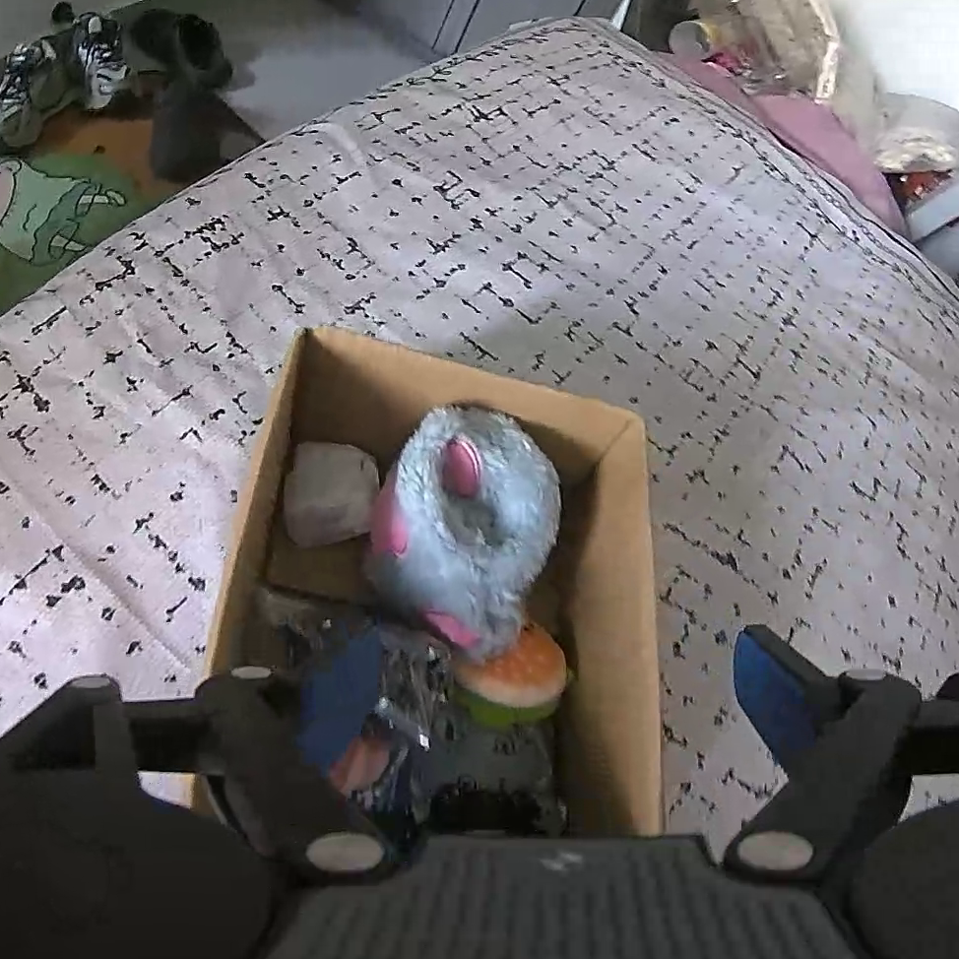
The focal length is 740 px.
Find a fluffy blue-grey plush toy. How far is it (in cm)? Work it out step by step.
Position in the image: (467, 510)
Edges: (379, 493), (546, 559)
Span in the image = √((546 − 379)² + (559 − 493)²) = 180 px
True span ≈ 7.1 cm
Depth = focal length × true span / span in the image = 740 × 7.1 / 180 = 29.2 cm
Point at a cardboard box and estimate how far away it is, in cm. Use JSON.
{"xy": [357, 390], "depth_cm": 30.1}
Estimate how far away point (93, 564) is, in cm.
27.3
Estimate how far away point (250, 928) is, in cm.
4.7
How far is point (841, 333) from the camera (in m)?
0.588
